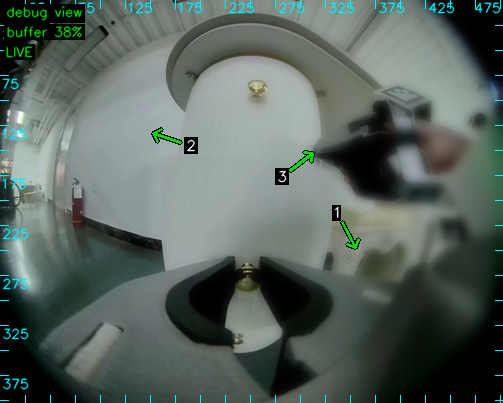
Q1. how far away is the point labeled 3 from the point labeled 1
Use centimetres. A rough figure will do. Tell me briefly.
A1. Approximately 21 cm.

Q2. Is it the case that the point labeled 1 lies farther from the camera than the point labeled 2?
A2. No.

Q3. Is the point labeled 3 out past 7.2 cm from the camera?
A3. Yes.

